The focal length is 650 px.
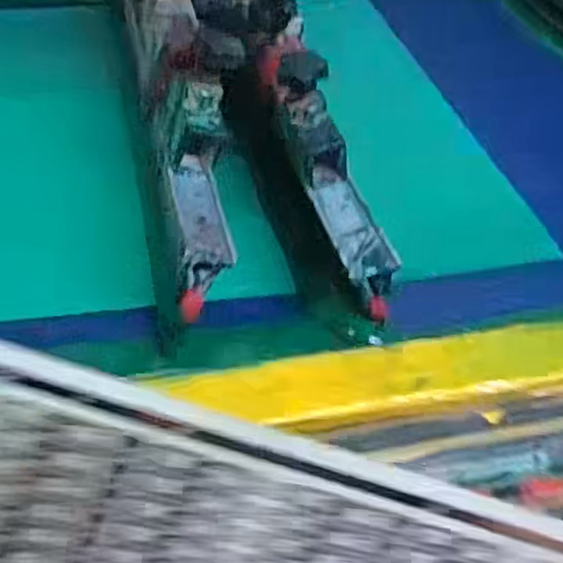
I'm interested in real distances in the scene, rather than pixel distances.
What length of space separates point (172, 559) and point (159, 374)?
0.566ft

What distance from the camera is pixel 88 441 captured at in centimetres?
21.0

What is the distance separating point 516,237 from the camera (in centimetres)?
62.0

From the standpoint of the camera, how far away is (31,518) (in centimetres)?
21.9

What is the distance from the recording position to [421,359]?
427 millimetres

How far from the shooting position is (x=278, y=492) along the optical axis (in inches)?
9.34

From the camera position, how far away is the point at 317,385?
41.5cm

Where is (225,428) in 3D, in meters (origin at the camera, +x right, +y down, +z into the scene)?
(-0.021, 0.049, 0.224)

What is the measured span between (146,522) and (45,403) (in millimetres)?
59

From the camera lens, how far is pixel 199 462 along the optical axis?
0.223 meters

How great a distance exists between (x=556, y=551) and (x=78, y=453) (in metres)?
0.186

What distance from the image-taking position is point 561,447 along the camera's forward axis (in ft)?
2.135

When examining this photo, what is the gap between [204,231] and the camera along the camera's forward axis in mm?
437

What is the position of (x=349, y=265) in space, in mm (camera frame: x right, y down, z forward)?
(44, -13, 466)

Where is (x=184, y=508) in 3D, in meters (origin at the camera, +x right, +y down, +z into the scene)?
(-0.035, 0.077, 0.229)
